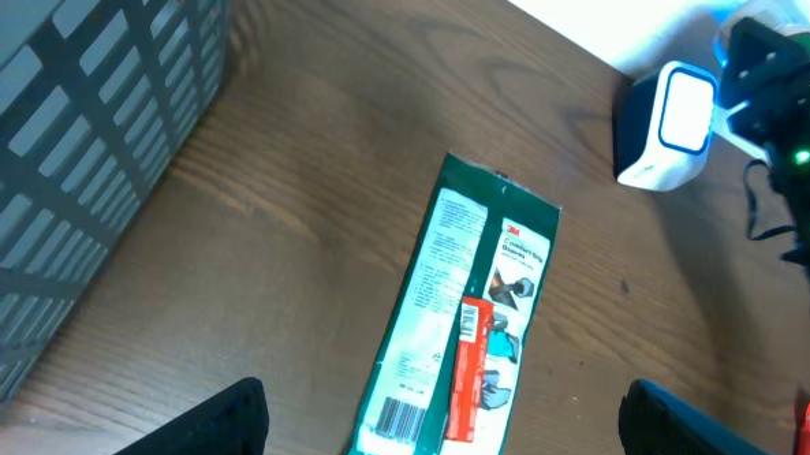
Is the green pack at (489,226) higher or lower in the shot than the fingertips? Higher.
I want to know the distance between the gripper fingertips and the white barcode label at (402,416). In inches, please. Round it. 12 in.
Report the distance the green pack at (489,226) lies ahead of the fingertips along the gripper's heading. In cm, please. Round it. 33 cm.
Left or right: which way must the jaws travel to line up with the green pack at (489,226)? Right.
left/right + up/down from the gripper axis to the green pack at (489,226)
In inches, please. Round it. 2 in to the right, then 4 in down.
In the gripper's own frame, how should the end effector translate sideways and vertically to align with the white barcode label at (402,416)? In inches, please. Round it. 1 in to the left, then 8 in down.
